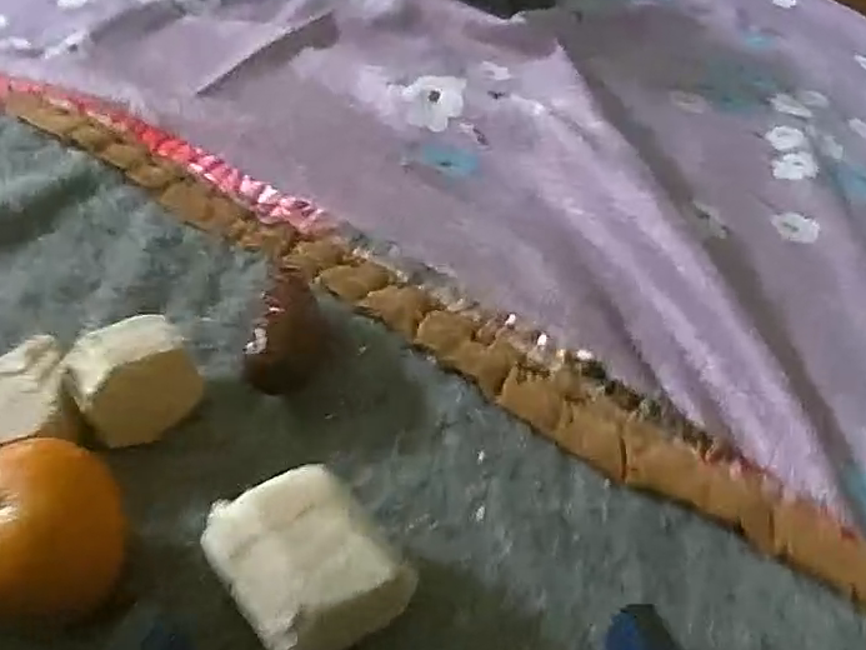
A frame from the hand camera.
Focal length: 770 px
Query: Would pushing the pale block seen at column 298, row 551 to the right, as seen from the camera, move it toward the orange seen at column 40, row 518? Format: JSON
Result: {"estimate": "no"}
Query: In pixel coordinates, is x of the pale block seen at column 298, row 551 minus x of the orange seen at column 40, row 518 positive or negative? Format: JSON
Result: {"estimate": "positive"}
